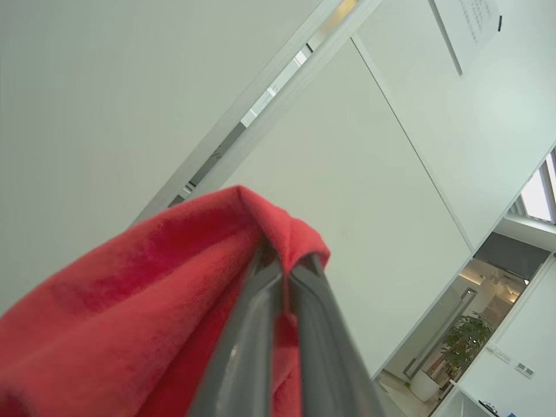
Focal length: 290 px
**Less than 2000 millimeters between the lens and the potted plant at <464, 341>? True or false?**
false

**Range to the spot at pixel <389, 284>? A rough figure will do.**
~907 millimeters

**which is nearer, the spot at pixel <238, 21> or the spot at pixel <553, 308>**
the spot at pixel <238, 21>

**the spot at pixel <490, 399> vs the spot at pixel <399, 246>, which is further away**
the spot at pixel <490, 399>

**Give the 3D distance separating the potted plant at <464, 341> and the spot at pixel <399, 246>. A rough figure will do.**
~3946 millimeters

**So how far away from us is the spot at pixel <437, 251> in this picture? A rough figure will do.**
~947 millimeters

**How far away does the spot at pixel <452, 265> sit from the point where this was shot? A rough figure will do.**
~1013 millimeters

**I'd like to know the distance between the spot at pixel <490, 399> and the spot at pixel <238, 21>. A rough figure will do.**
~3455 millimeters

